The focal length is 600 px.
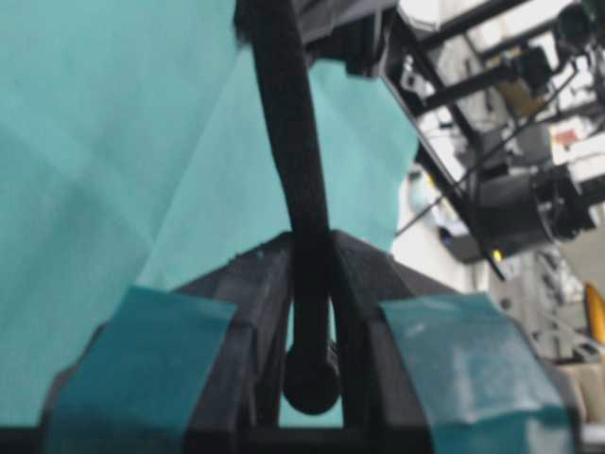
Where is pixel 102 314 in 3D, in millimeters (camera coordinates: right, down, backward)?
(-110, 53, -346)

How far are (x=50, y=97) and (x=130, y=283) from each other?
0.404ft

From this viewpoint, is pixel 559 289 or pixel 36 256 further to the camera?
pixel 559 289

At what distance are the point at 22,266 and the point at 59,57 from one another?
0.474ft

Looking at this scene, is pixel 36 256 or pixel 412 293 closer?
pixel 412 293

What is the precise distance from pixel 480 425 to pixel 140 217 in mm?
352

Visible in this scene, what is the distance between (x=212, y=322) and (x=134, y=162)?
13.40 inches

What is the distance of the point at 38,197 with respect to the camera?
33.6 cm

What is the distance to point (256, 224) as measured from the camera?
1.619 ft

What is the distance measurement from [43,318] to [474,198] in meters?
0.818

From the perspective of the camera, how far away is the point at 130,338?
0.079m

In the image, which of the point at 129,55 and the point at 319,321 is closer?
the point at 319,321

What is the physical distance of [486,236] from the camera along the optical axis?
100.2cm

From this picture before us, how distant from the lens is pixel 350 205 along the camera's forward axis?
2.065 ft

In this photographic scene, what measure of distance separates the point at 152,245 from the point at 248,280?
11.79 inches

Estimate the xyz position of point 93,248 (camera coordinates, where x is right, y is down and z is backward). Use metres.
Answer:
(-0.118, 0.015, -0.355)

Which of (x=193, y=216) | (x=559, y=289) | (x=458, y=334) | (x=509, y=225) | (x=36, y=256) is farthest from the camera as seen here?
(x=559, y=289)

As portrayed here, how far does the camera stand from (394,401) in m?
0.069

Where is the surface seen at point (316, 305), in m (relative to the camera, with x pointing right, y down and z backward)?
(0.006, 0.022, -0.157)

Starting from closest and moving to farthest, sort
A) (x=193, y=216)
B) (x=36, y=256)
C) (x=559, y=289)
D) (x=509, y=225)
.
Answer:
1. (x=36, y=256)
2. (x=193, y=216)
3. (x=509, y=225)
4. (x=559, y=289)

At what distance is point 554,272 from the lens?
4.044 metres

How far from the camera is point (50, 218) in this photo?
0.338 m

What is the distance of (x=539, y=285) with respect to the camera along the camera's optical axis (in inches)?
155.57
